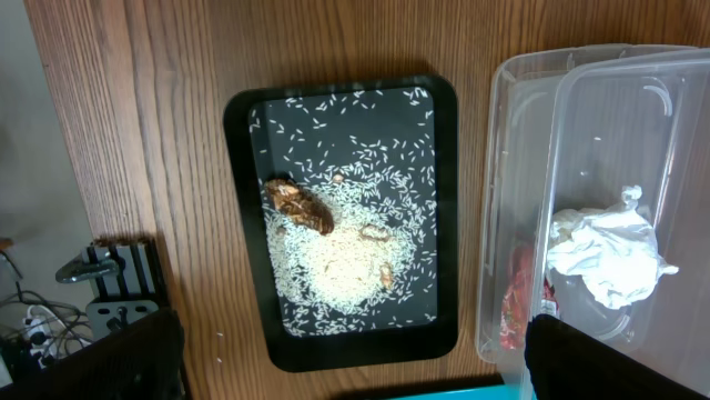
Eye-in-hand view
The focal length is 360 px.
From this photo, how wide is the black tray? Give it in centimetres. about 20.9 cm
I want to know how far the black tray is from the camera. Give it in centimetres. about 34.4 cm
